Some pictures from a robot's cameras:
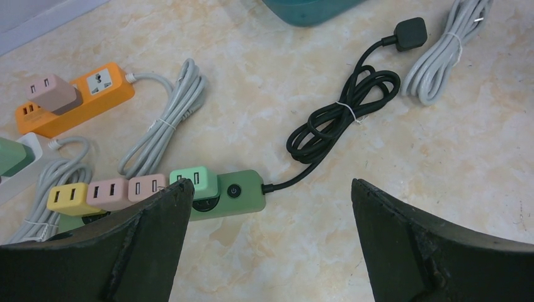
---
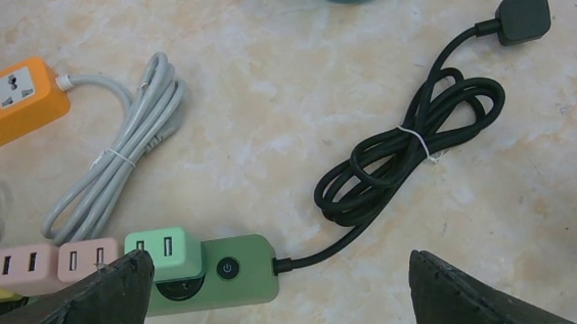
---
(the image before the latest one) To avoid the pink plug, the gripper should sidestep right.
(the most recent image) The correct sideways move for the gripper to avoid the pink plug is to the right.
